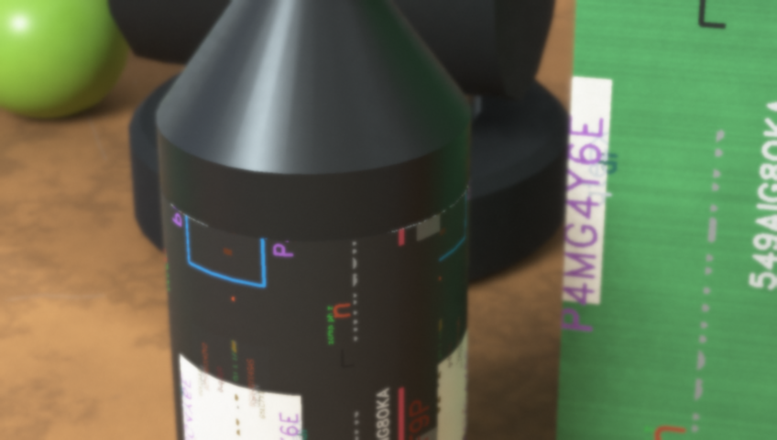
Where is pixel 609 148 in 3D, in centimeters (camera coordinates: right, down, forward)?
(5.0, -1.6, 39.8)

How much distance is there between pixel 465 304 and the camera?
396 mm

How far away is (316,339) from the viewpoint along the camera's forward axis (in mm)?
369

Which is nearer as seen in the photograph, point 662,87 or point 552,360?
point 662,87

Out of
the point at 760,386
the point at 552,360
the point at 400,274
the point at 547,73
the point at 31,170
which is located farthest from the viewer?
the point at 547,73

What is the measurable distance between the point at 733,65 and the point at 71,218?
0.268 metres

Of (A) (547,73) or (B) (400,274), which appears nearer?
(B) (400,274)

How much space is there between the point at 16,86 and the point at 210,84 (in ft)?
0.931

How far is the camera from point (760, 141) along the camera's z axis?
38.9cm

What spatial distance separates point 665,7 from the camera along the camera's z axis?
1.251ft

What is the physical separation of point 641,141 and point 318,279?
3.30 inches

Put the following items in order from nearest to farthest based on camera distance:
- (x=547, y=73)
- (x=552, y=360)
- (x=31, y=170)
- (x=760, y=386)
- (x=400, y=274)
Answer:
1. (x=400, y=274)
2. (x=760, y=386)
3. (x=552, y=360)
4. (x=31, y=170)
5. (x=547, y=73)

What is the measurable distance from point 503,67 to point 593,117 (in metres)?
0.116

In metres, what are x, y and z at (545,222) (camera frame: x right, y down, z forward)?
(0.049, 0.001, 0.550)

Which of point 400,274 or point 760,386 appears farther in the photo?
point 760,386

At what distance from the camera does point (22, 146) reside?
2.083ft

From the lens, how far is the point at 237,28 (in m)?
0.365

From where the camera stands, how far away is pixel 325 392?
1.231 feet

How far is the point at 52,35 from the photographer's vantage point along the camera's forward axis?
2.048 ft

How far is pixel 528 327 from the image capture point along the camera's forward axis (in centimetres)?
51.2

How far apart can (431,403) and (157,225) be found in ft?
0.593

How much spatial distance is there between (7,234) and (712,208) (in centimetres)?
26.0

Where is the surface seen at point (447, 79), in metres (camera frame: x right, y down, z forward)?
(0.013, -0.030, 0.380)
